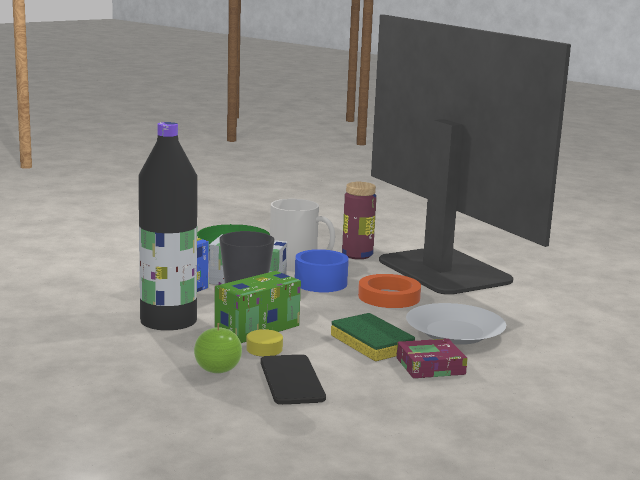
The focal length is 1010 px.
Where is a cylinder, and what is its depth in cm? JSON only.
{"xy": [264, 342], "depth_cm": 145.4}
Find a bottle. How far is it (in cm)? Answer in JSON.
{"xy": [168, 235], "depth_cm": 149.6}
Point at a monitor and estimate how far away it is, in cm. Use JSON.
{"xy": [467, 138], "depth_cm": 175.5}
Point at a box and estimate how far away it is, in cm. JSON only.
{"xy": [258, 304], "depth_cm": 150.7}
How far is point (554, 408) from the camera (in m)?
1.334
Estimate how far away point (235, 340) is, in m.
1.384
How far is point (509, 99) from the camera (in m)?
1.648
